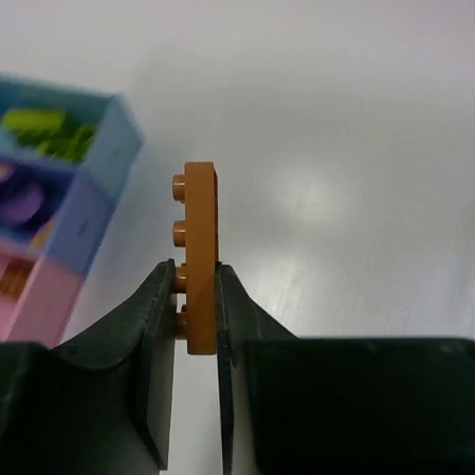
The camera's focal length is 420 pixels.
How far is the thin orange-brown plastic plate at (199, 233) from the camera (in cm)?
13.6
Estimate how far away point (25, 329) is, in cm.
30.5
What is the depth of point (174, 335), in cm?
12.3
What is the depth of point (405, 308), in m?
0.326
